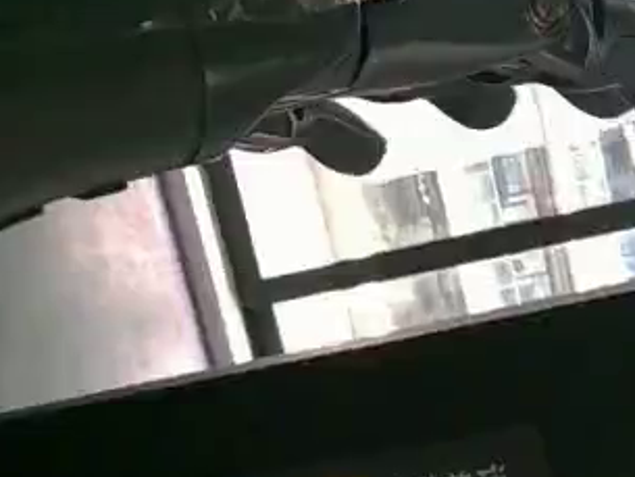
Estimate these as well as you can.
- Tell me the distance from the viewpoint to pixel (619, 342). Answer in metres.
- 0.356 m
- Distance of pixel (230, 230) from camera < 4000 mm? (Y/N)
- Y
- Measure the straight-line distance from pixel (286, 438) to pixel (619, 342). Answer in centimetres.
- 15.3 cm
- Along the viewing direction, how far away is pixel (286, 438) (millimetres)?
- 400 mm
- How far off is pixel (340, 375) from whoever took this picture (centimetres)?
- 39.1 cm
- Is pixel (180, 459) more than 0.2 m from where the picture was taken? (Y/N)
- Y
